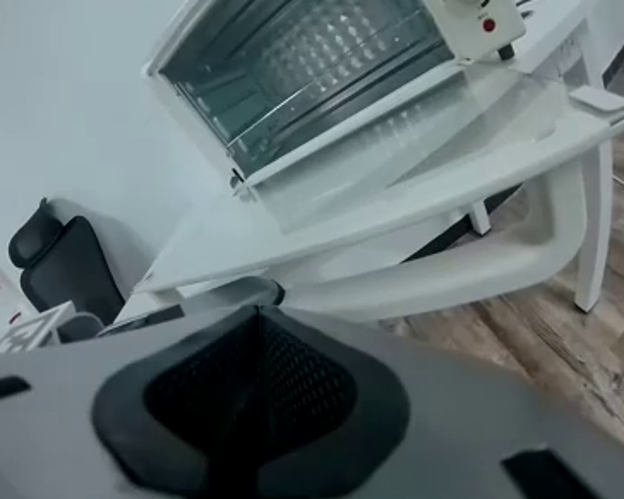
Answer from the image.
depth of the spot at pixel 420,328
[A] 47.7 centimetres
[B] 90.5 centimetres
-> B
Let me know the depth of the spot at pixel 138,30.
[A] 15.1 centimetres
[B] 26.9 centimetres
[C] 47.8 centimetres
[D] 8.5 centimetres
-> C
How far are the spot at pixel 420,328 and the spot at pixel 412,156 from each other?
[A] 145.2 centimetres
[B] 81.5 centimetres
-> B
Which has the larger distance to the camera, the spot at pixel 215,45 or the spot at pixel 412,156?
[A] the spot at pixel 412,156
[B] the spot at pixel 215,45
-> B
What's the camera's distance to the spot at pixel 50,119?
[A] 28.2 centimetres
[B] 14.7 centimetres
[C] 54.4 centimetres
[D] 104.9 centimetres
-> C
